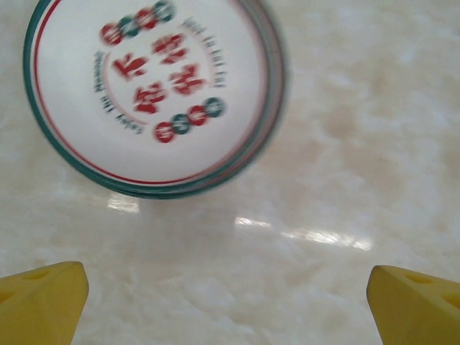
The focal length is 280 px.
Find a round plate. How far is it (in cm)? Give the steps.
Pixel: (152, 96)
Endpoints: (29, 96), (283, 96)
Apparent size = 283 - 29 = 254 px
Physical size: about 19.0 cm
Depth = focal length * physical size / apparent size = 280 * 19.0 / 254 = 20.9 cm
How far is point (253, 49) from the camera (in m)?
0.224
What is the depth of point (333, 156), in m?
0.269
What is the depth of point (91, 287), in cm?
23.6
